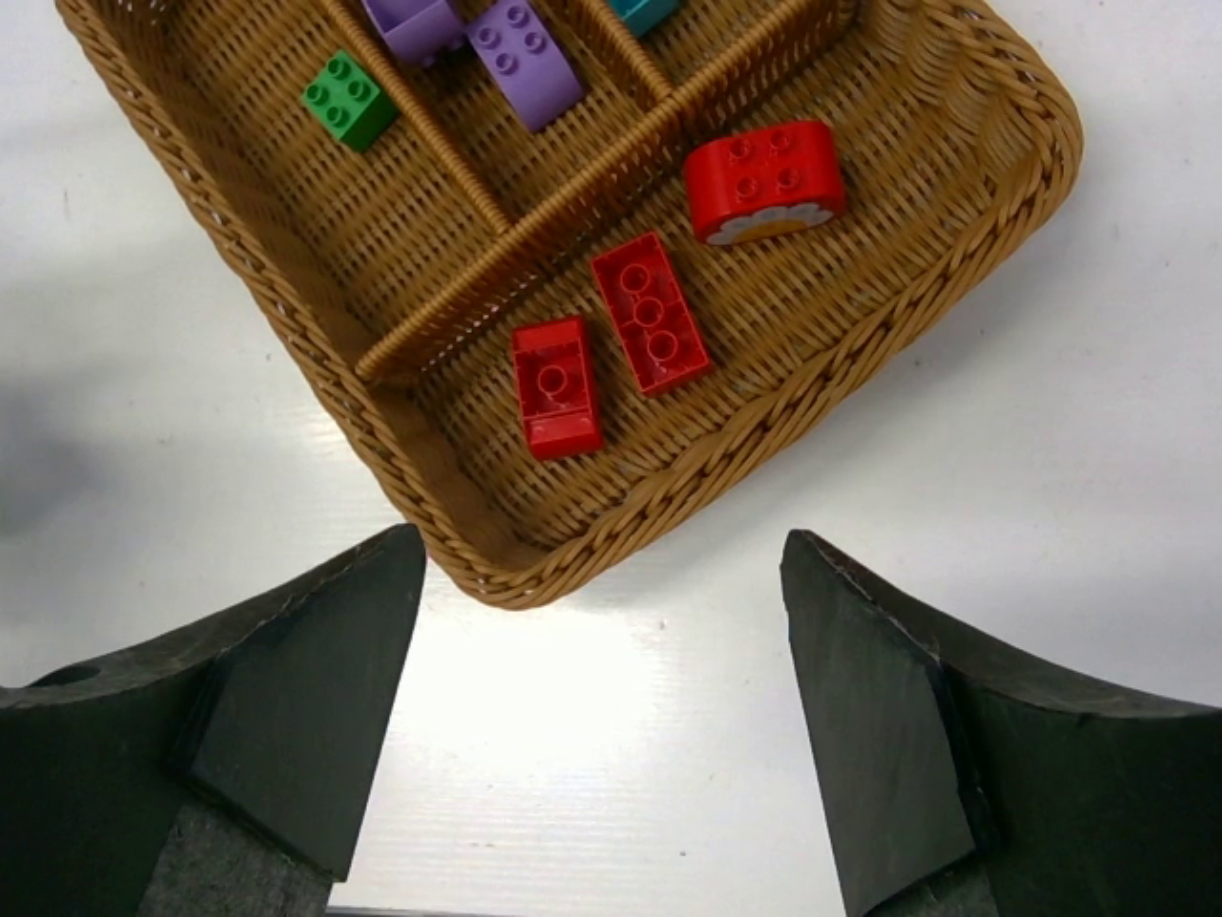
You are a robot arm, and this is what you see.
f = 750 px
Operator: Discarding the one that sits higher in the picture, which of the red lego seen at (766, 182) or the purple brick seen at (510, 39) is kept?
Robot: the red lego
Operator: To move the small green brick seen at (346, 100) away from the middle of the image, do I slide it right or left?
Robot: left
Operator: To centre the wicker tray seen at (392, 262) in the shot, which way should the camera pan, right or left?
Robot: left
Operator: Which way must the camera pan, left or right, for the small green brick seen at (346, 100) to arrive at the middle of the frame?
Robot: left
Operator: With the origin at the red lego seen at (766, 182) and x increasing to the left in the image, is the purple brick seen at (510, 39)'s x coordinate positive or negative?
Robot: positive
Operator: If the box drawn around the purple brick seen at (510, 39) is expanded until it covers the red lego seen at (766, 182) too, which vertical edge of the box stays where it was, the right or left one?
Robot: left
